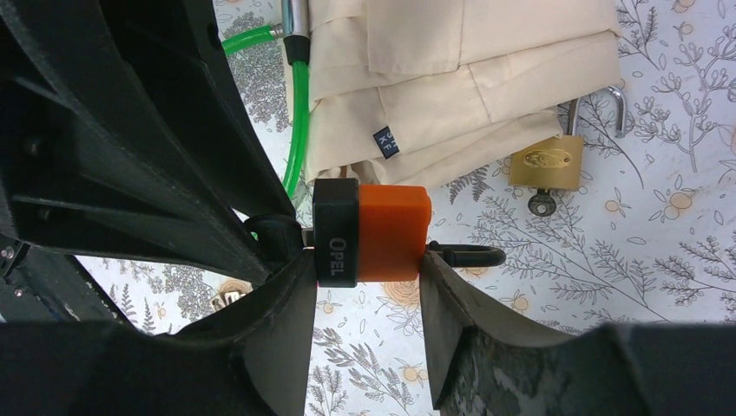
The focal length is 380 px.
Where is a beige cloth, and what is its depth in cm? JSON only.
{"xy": [412, 71], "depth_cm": 26.6}
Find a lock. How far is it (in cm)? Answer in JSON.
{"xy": [545, 165], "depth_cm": 26.9}
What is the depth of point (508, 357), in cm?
5.3
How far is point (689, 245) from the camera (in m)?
0.256
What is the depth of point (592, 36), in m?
0.240
